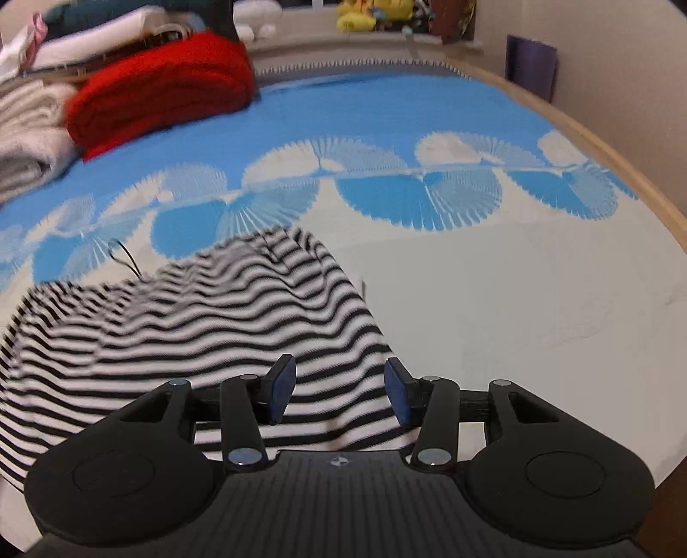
Input: Work out how far the spot at pixel (386, 28) is from the camera's viewpoint.
[A] 4.467 m
[B] 9.215 m
[C] 1.050 m
[D] 2.166 m
Output: [C]
Input: Please identify which of the spot at pixel (410, 420) and the spot at pixel (543, 331) is nearest the camera.
[A] the spot at pixel (543, 331)
[B] the spot at pixel (410, 420)
Output: [B]
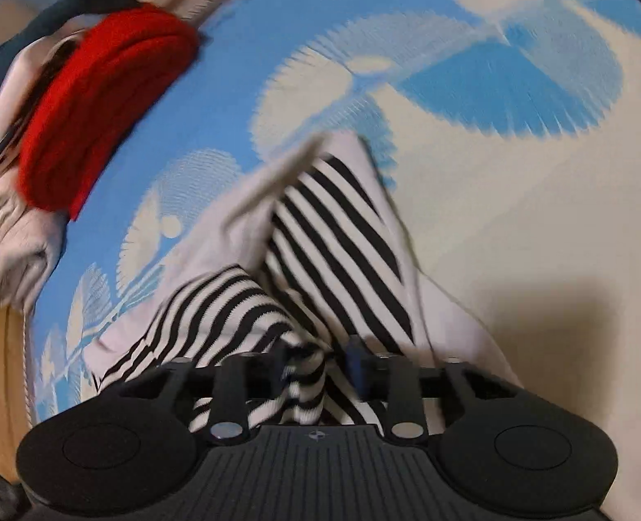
Input: Work out how far the spot at pixel (503, 100) is from the camera's viewpoint.
[A] 0.189 m
[B] 0.376 m
Output: [A]
Input: Please identify which of the spot at pixel (294, 209) and the spot at pixel (532, 266) is nearest the camera.
[A] the spot at pixel (532, 266)
[B] the spot at pixel (294, 209)
Output: [A]
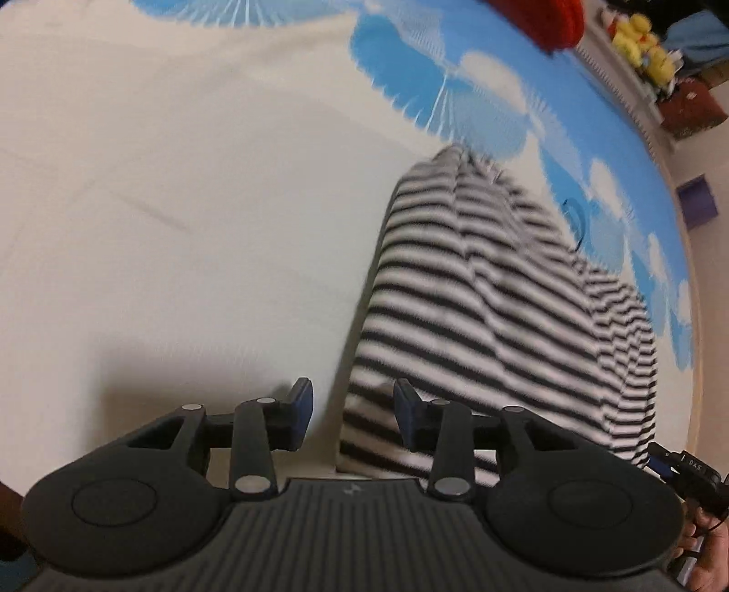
Input: Work out how far the spot at pixel (422, 58) is from the camera's viewpoint.
[A] 0.336 m
[B] 0.125 m
[C] 0.205 m
Output: [A]
Input: Please identify which of the spot at pixel (265, 127) and the spot at pixel (580, 447) is nearest the camera.
[A] the spot at pixel (265, 127)
[B] the spot at pixel (580, 447)
Output: [B]
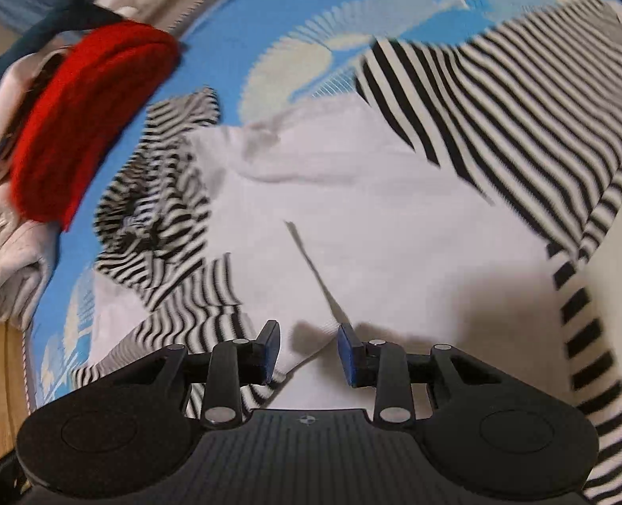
Input: Work out how far the spot at pixel (154, 118) is from the camera's viewpoint.
[A] 0.577 m
[B] 0.367 m
[C] 0.233 m
Output: [B]
Input: Please identify which of the spot at pixel (442, 370) and the spot at pixel (439, 315) is nearest the camera.
[A] the spot at pixel (442, 370)
[B] the spot at pixel (439, 315)
Output: [A]
